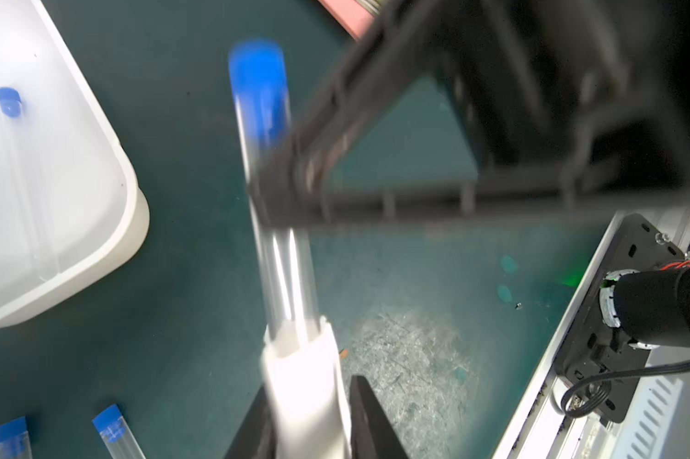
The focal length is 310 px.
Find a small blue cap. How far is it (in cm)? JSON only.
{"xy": [256, 63], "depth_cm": 7.9}
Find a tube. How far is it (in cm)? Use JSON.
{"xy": [11, 434], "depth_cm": 21.1}
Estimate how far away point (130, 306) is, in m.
0.245
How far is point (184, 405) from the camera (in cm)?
23.5
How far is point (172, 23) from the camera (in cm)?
31.2
